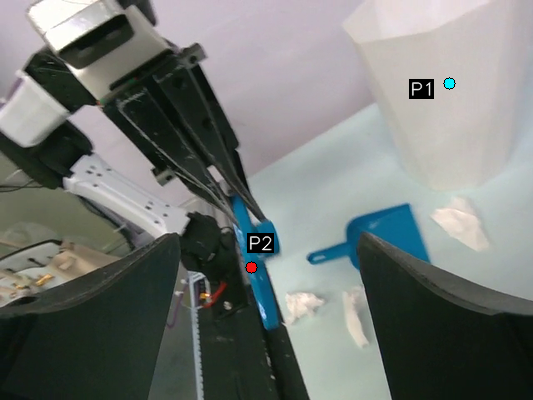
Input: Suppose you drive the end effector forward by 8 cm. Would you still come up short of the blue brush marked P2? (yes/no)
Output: no
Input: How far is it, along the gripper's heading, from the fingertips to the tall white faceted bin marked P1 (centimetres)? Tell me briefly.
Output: 27.4 cm from the fingertips.
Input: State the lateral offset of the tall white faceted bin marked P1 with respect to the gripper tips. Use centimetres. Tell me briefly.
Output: About 21.7 cm to the right, I think.
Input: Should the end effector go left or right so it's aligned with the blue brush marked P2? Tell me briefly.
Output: Left, judging by the image.
